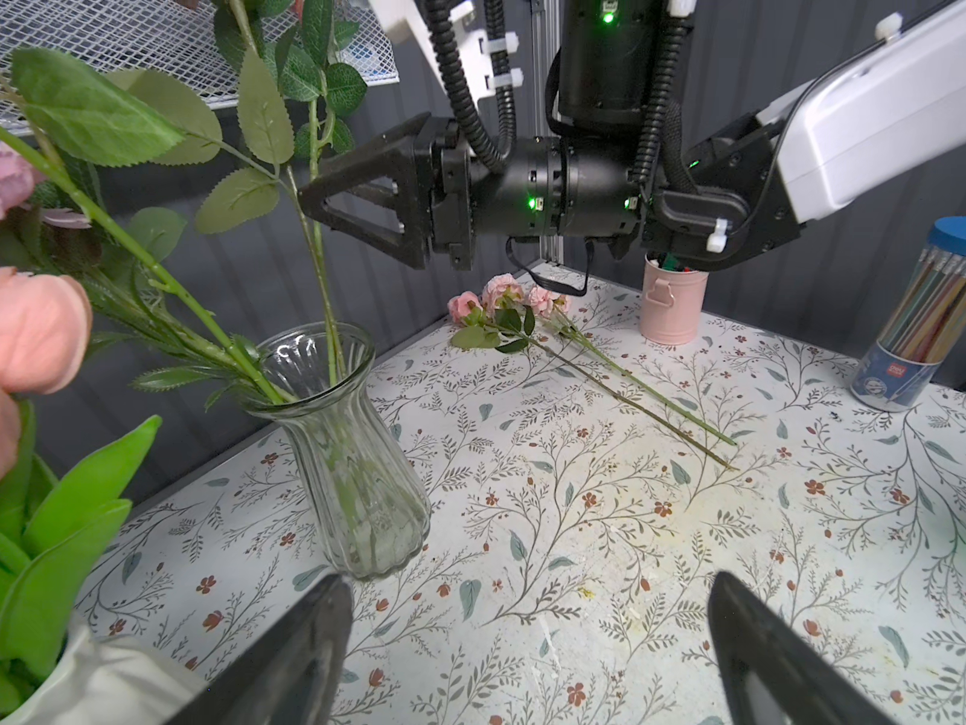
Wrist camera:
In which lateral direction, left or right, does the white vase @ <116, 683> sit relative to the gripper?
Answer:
The answer is left.
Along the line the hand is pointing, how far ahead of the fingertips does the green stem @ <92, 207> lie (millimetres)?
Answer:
It's 122 millimetres.
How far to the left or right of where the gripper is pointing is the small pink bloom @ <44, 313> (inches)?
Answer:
6.7 inches left or so.
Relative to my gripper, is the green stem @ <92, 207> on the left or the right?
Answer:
For the green stem @ <92, 207>, it's left.
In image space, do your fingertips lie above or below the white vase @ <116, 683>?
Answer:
The fingertips appear above the white vase @ <116, 683> in the photo.
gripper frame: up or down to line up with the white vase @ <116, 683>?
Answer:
Move the gripper down.
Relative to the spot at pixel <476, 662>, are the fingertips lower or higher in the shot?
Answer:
The fingertips are higher in the shot.
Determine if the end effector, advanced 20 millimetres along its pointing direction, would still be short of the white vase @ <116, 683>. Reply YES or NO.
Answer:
YES
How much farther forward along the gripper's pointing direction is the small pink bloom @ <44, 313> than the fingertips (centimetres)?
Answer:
Estimated 7.3 centimetres.
